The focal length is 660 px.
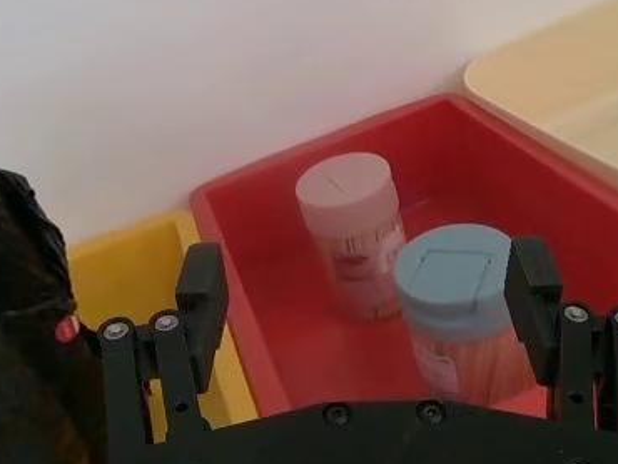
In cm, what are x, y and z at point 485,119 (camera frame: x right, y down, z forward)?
(10.1, -6.4, 36.7)

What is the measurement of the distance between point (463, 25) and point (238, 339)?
0.926 feet

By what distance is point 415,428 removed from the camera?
0.364 feet

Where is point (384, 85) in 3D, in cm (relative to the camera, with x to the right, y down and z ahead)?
(5.1, -9.8, 43.4)

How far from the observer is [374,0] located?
406mm

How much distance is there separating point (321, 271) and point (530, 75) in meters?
0.213

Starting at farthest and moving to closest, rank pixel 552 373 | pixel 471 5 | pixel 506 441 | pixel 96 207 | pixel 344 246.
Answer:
pixel 471 5 → pixel 96 207 → pixel 344 246 → pixel 552 373 → pixel 506 441

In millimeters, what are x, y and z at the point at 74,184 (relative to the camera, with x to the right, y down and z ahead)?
(-130, -27, 372)

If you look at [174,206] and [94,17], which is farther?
[174,206]

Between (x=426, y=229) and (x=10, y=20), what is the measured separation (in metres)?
0.263

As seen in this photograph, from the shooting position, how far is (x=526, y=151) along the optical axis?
328 millimetres

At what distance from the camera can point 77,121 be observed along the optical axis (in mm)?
359

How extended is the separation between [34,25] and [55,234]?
12.3 cm

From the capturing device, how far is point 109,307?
389 millimetres

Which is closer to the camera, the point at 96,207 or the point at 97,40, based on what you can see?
the point at 97,40

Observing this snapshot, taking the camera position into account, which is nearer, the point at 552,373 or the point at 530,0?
the point at 552,373

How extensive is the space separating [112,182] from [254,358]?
16.7 centimetres

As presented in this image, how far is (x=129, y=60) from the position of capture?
35.8 cm

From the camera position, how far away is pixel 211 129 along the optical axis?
0.394 m

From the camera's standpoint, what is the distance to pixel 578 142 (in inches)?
19.21

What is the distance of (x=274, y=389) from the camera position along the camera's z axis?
0.814 ft

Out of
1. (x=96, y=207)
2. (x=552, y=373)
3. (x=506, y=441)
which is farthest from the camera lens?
(x=96, y=207)

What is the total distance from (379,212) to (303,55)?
12.7 cm
